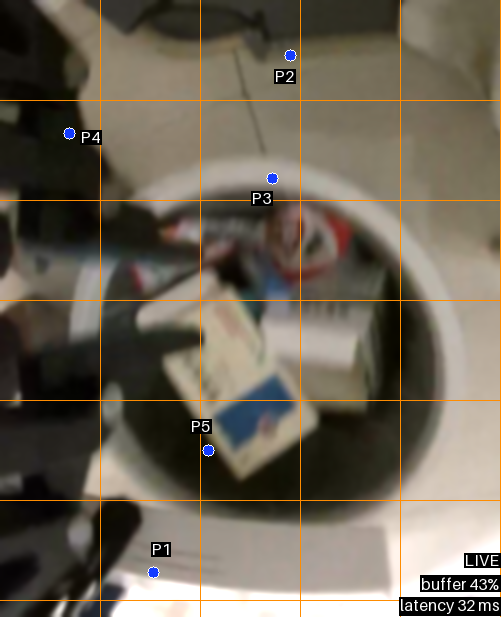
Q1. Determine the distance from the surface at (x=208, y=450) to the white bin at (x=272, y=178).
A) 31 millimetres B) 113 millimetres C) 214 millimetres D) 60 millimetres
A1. C

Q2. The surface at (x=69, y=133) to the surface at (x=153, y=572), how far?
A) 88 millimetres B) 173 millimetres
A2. B

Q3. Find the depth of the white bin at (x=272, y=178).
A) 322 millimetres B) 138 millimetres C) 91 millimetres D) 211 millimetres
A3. D

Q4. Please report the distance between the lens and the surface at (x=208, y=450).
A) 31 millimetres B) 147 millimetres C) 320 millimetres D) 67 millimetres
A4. C

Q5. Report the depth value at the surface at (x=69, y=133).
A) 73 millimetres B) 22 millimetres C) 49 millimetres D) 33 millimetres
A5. A

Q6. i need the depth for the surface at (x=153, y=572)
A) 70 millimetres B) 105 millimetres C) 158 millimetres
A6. C

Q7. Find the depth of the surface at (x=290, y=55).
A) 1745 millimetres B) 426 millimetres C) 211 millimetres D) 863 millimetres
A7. B

